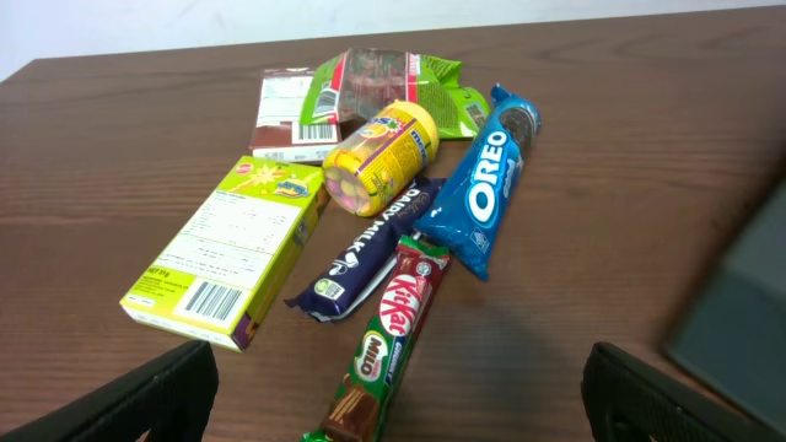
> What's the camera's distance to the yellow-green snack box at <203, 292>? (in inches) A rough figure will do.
9 inches.
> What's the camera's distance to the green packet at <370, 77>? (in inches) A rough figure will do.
16 inches.
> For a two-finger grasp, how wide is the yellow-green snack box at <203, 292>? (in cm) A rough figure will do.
8 centimetres.
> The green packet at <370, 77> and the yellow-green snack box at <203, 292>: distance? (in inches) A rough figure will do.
10 inches.
